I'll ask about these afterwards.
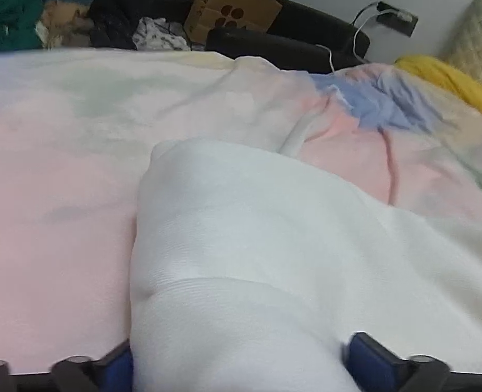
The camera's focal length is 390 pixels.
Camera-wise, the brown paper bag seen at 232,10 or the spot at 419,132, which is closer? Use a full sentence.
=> Between the brown paper bag seen at 232,10 and the spot at 419,132, the one more in the foreground is the spot at 419,132.
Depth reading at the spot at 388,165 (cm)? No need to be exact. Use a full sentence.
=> The camera is separated from the spot at 388,165 by 45cm.
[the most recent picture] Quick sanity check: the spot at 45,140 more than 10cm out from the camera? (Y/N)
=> Y
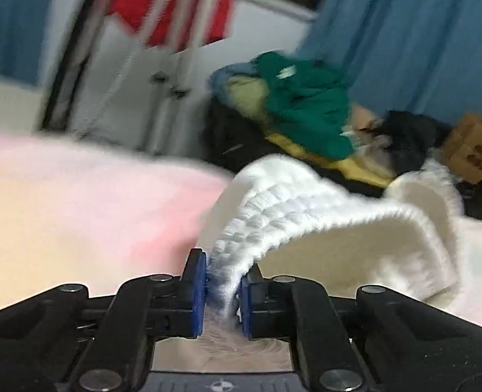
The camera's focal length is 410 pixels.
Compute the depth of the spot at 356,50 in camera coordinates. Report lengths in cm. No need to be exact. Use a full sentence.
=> The z-distance from the camera to the spot at 356,50 is 163cm.
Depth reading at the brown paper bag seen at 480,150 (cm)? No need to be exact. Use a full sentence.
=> From the viewpoint of this photo, the brown paper bag seen at 480,150 is 169cm away.
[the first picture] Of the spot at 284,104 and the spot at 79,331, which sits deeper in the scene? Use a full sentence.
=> Of the spot at 284,104 and the spot at 79,331, the one farther from the camera is the spot at 284,104.
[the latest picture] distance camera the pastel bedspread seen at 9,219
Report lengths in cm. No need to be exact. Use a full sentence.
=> The depth of the pastel bedspread seen at 9,219 is 32cm.
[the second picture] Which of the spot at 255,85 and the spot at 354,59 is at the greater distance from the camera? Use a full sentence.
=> Checking the spot at 255,85 against the spot at 354,59, the farther from the camera turns out to be the spot at 354,59.
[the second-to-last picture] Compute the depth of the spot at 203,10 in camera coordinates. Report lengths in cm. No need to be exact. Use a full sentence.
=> The spot at 203,10 has a depth from the camera of 142cm.
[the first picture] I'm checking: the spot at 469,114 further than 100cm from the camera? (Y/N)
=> N
